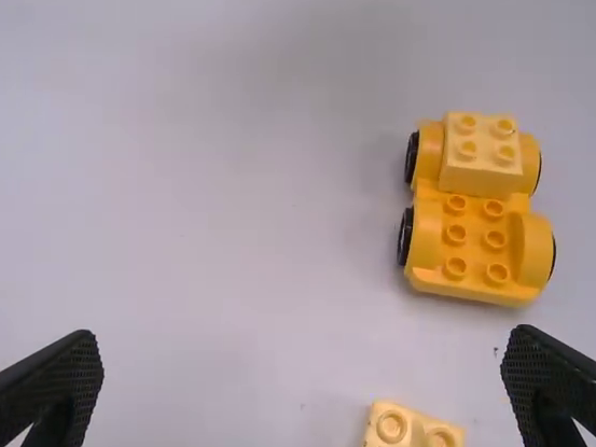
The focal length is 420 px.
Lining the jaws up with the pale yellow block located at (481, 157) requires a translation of 3 inches right and 0 inches up.
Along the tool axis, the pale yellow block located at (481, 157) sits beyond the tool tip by 4 inches.
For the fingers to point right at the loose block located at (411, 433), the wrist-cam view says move down.
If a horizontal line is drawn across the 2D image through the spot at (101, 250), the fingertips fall below it.
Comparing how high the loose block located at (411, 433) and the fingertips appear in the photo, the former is lower.
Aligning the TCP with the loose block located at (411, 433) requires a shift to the right.
